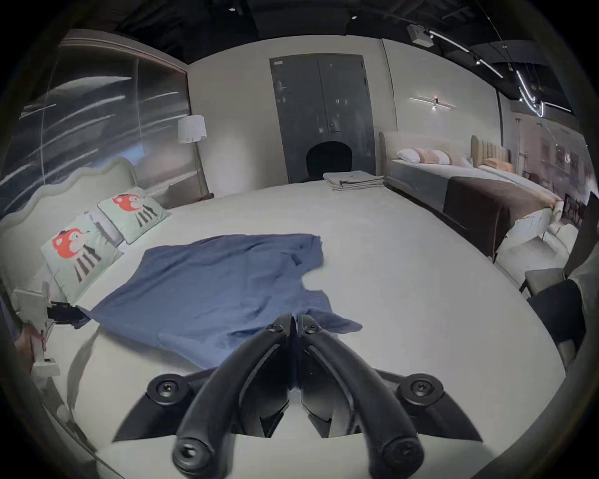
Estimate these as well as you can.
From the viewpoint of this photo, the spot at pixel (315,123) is 228 centimetres away.
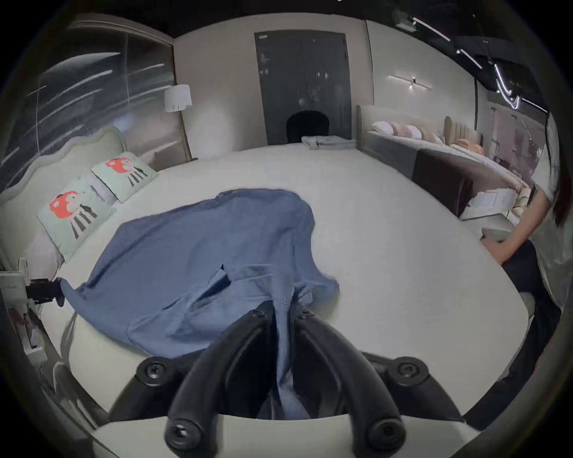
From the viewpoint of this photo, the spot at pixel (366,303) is 20 centimetres away.
